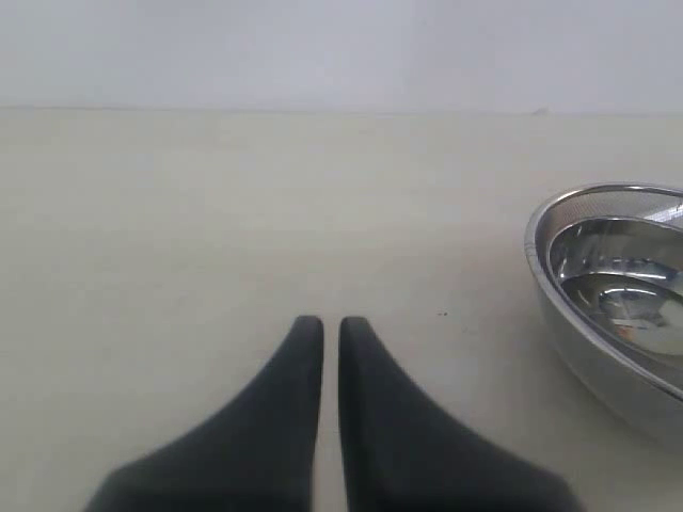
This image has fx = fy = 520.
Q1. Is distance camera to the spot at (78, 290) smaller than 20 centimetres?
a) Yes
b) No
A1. b

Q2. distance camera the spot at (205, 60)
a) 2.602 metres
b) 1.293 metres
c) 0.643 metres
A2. c

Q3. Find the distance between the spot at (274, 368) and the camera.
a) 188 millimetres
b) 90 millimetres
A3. b

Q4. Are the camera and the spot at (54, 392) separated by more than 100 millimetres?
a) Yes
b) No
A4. a

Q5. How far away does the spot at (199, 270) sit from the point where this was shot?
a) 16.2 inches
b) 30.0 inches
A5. a

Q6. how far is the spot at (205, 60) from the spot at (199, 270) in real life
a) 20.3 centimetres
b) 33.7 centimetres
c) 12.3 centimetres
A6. b

